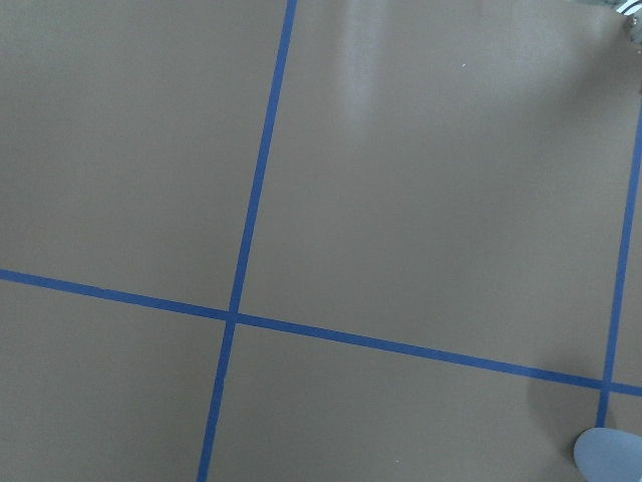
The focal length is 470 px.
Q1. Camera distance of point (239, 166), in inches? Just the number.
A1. 19.0

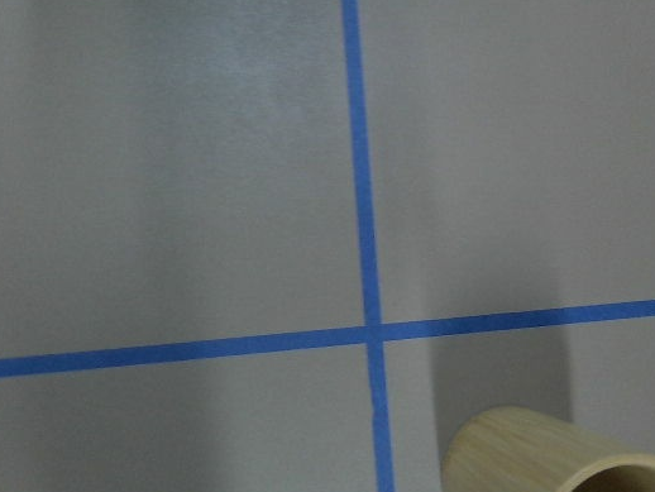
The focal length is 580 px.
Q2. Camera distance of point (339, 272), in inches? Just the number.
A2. 13.3

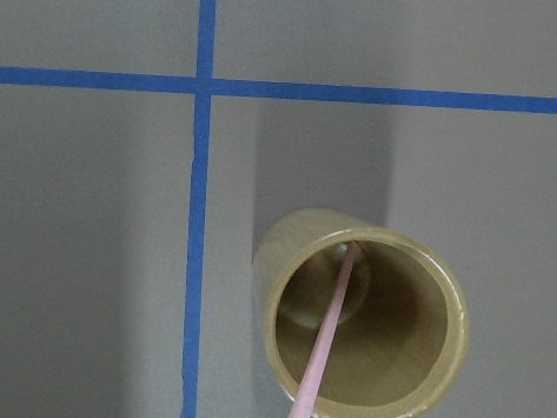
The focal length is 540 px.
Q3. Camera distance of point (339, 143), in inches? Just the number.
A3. 13.4

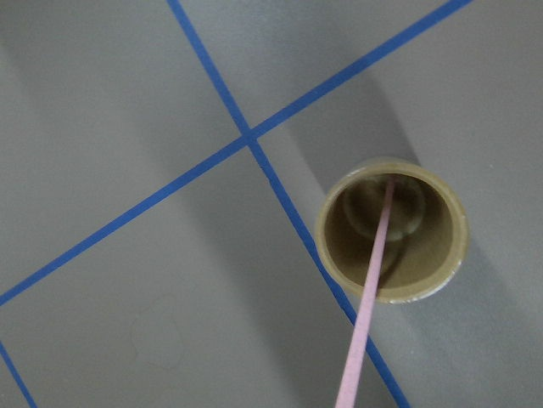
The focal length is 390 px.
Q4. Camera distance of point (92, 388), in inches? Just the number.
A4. 17.6

